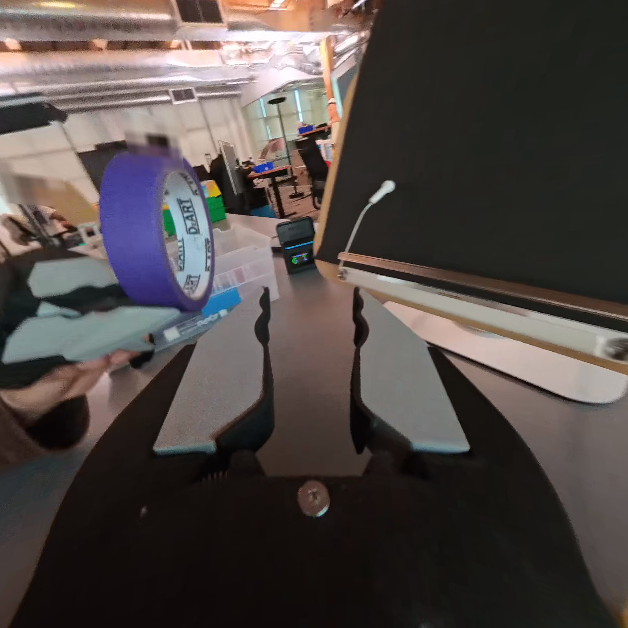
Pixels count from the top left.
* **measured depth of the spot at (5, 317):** 163 mm
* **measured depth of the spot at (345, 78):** 730 mm
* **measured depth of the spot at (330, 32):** 4848 mm
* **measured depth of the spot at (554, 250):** 164 mm
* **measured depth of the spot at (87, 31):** 3144 mm
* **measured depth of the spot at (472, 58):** 203 mm
